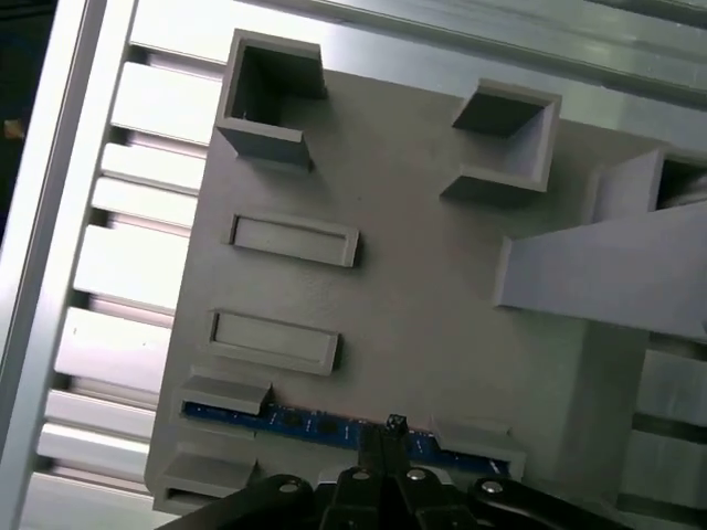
Q: How far away does point <703, 387> sit from the point where this was shot?
A: 0.210 m
Q: I want to know how far the grey holder block seen at <540, 148> is from the camera.
A: 0.165 m
Q: Guess how far point <676, 194> is from the lens.
A: 0.181 m
